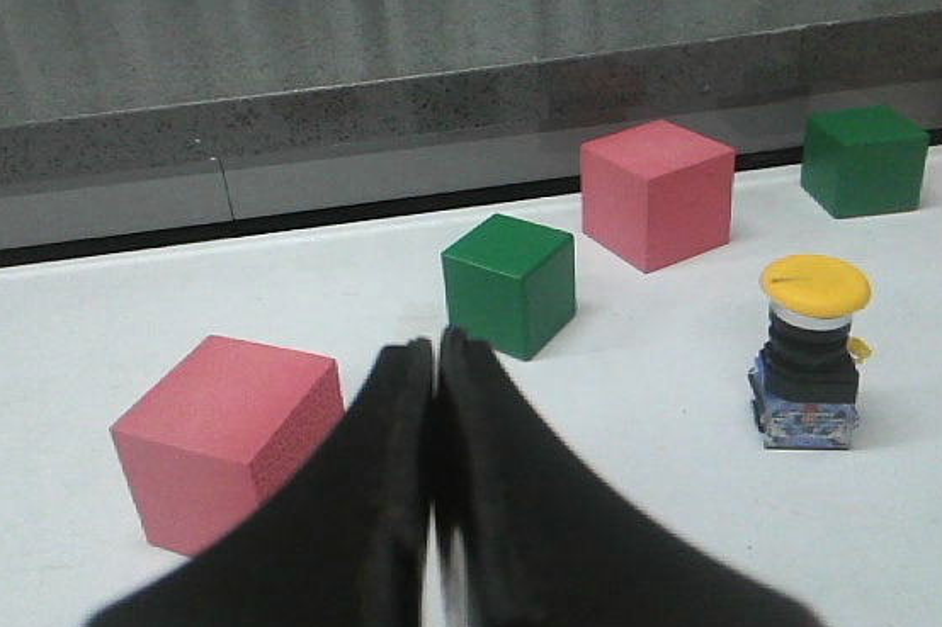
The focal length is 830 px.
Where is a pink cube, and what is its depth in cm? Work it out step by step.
Position in the image: (218, 435)
Edge pixels: (138, 509), (307, 354)
Size in the image = √((307 − 138)² + (509 − 354)²) = 229 px
Physical size ≈ 8.5 cm
Depth = focal length × physical size ÷ size in the image = 830 × 8.5 ÷ 229 = 30.8 cm
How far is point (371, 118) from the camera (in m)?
0.52
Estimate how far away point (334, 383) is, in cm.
32.8
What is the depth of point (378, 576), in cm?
6.4
